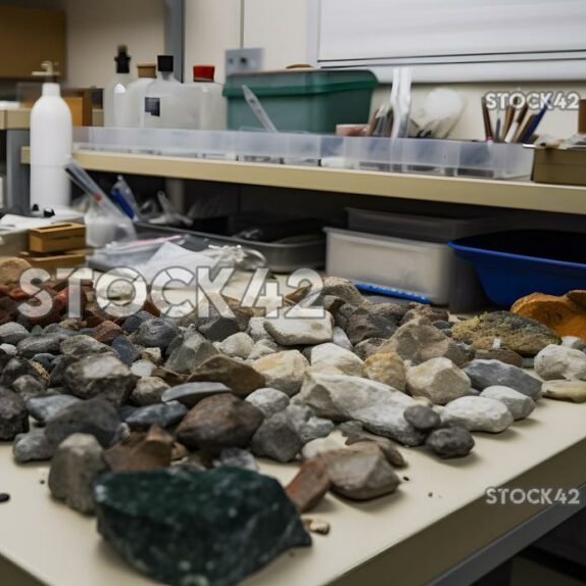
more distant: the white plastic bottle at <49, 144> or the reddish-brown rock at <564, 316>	the white plastic bottle
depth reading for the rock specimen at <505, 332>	1.55 m
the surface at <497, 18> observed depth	2.06 m
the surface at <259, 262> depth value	2.04 m
